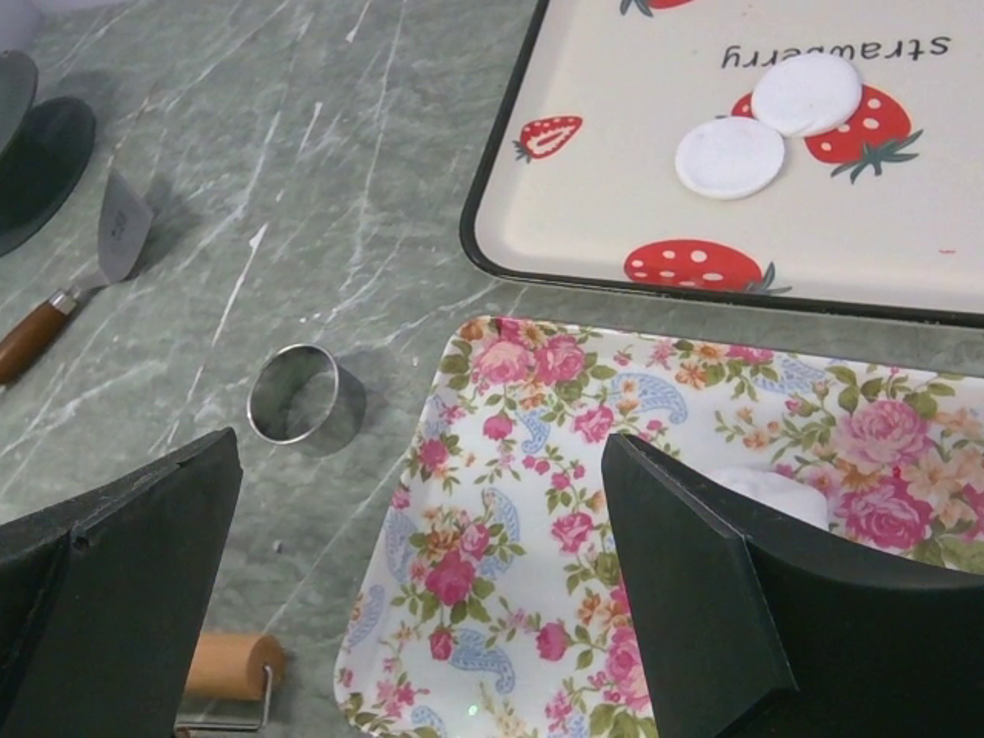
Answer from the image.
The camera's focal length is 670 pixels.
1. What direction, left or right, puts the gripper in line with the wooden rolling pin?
The wooden rolling pin? left.
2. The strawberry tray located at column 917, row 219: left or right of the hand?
For the strawberry tray located at column 917, row 219, it's right.
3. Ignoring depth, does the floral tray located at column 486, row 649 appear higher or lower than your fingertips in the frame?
The floral tray located at column 486, row 649 is lower in the frame.
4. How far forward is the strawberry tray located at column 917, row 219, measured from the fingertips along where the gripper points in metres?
Around 0.17m forward.
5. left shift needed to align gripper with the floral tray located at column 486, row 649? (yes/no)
no
